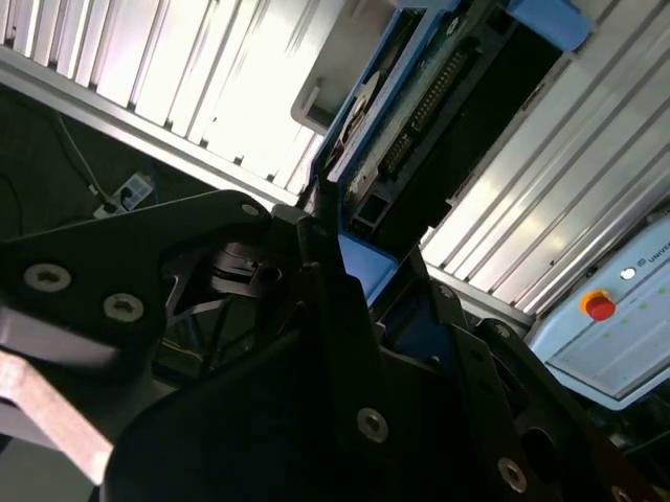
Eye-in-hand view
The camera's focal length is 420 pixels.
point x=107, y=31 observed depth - 39.3 cm
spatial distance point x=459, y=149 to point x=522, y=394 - 6.6 cm
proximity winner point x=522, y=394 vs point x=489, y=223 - point x=522, y=394
